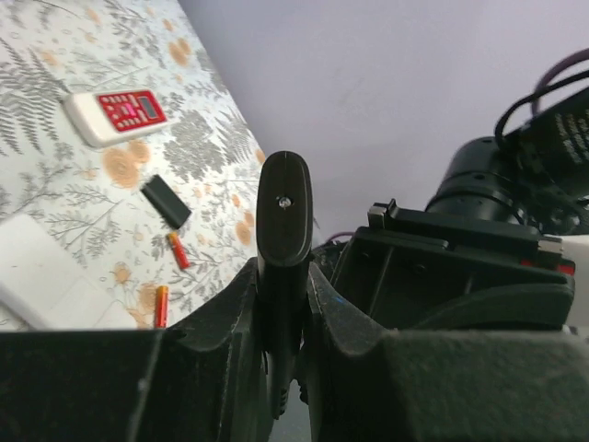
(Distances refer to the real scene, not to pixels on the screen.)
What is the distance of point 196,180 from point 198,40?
31.7 cm

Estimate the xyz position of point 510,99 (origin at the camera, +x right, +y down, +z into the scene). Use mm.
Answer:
(404, -225, 647)

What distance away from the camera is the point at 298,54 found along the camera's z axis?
685 mm

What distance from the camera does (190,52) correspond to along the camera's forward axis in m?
0.614

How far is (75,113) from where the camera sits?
0.343 metres

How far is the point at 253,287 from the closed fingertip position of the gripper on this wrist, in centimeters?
3.8

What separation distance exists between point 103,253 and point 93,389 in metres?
0.334

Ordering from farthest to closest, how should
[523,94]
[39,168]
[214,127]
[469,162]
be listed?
1. [523,94]
2. [214,127]
3. [39,168]
4. [469,162]

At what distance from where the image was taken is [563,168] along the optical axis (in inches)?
7.61

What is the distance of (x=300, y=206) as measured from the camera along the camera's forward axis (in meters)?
0.090

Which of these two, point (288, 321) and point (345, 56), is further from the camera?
point (345, 56)

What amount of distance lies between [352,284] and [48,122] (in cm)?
31.3

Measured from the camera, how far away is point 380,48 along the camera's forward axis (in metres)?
0.652

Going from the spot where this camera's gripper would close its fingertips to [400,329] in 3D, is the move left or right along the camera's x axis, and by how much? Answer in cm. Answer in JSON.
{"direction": "right", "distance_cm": 5.2}

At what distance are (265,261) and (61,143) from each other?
12.87 inches

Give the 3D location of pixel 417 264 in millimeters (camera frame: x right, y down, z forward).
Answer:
(64, 20, 176)

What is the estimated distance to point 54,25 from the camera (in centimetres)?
36.9

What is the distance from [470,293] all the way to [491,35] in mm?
630

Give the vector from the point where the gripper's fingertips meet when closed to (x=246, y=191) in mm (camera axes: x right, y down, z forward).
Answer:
(-69, -75, 468)

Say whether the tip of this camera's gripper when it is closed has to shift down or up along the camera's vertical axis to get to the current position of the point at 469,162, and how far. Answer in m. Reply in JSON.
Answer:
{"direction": "up", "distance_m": 0.059}

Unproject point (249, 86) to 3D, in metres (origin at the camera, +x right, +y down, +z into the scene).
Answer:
(-0.076, -0.281, 0.731)

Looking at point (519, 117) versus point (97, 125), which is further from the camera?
point (519, 117)

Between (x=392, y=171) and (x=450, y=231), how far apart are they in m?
0.605

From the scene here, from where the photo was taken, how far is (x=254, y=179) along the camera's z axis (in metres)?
0.661

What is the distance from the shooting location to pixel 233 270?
502mm

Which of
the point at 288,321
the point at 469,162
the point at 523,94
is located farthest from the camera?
the point at 523,94

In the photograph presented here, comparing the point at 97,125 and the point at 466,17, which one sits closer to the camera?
the point at 97,125
